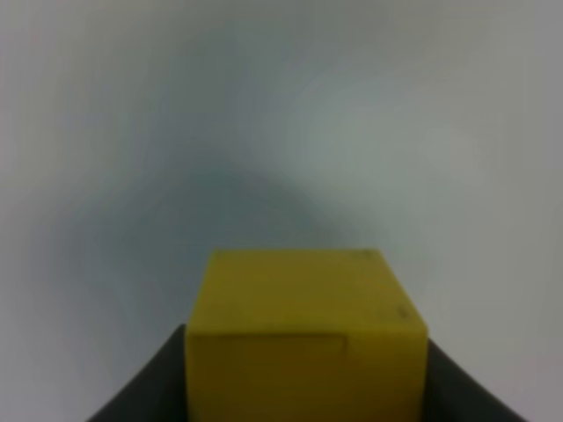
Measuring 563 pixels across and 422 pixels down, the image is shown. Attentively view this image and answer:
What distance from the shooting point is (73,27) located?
209 mm

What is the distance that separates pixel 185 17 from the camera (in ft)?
0.678
